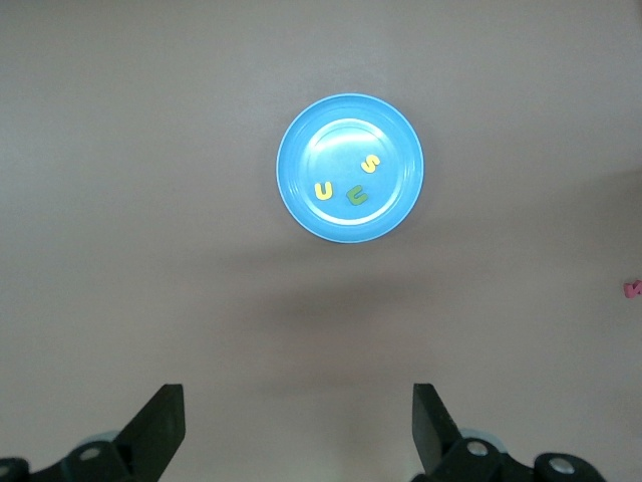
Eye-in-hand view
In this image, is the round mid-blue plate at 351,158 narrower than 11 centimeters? no
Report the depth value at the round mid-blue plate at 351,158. Approximately 21.1 inches.
